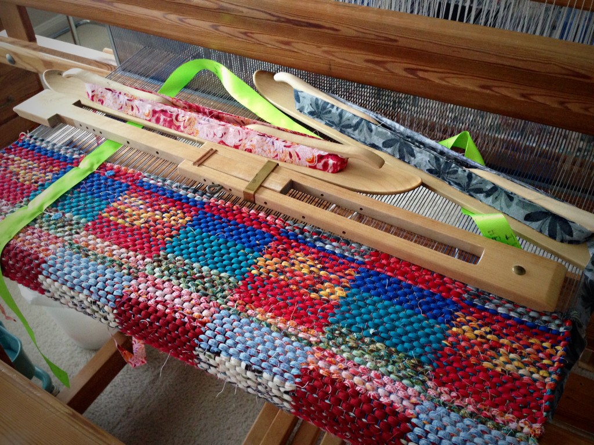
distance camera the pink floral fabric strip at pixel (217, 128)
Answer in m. 1.117 m
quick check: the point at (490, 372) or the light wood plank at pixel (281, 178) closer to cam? the point at (490, 372)
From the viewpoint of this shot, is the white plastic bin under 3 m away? yes
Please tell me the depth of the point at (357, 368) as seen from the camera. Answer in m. 0.894 m
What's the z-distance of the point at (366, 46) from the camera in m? 1.078 m
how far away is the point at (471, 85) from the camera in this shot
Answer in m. 1.036 m
